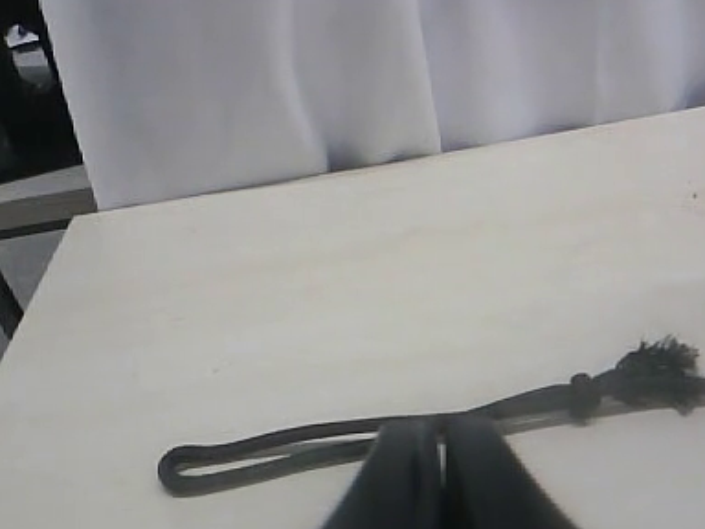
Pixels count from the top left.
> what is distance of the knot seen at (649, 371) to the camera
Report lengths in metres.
0.418 metres
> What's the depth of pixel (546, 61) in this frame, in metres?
0.660 metres
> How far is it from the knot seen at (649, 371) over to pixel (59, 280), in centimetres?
38.6 centimetres
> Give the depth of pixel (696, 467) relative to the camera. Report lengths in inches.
14.3 inches
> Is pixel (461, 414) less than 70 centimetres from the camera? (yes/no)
Yes
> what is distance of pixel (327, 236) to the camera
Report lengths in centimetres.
60.5 centimetres
